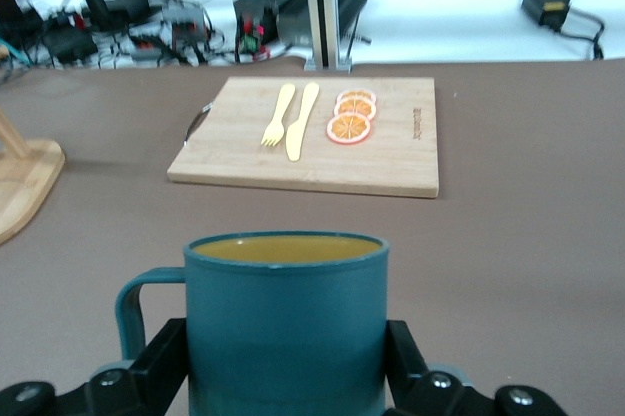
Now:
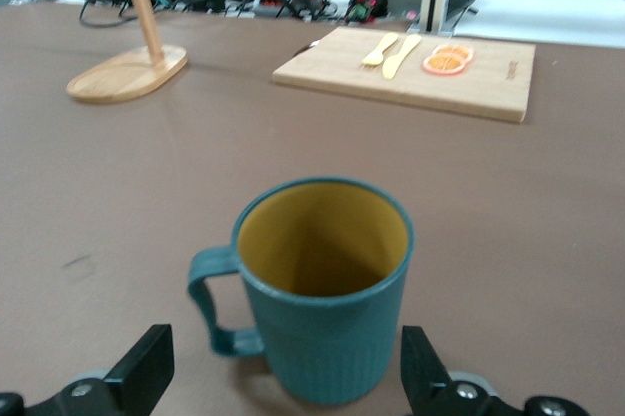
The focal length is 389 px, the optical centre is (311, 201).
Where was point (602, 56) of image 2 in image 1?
[496, 78]
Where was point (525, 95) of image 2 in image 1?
[435, 161]
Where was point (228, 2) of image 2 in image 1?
[99, 39]
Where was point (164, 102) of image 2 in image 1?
[47, 238]
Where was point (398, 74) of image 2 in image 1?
[303, 151]
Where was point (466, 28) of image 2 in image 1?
[363, 51]
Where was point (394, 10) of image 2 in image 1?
[285, 34]
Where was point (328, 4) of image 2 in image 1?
[213, 32]
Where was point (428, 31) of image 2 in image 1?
[325, 67]
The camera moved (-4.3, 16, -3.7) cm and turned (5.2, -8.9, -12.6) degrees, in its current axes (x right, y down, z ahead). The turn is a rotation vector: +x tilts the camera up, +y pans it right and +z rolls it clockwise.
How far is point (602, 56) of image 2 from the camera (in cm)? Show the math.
Match in image 1: (496, 78)
Lens distortion: small
Corrected for the turn = (496, 78) rotated by (-5.2, 8.9, 12.6) degrees = (593, 159)
Shift in y = 159 - 56 = 103 px
Pixels from centre = 159 - 201 = -42 px
Depth = (focal length * move down - pixels from centre * move ahead) / shift = (389 * 16 - (-42) * (-3.7)) / 103 = (6224 - 155.4) / 103 = 6068.6 / 103 = 58.9 cm
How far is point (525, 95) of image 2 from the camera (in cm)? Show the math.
Match in image 1: (435, 161)
Lens distortion: small
Corrected for the turn = (435, 161) rotated by (-5.2, 8.9, 12.6) degrees = (507, 231)
Shift in y = 231 - 95 = 136 px
Pixels from centre = 231 - 201 = 30 px
Depth = (focal length * move down - pixels from centre * move ahead) / shift = (389 * 16 - 30 * (-3.7)) / 136 = (6224 - (-111)) / 136 = 6335 / 136 = 46.6 cm
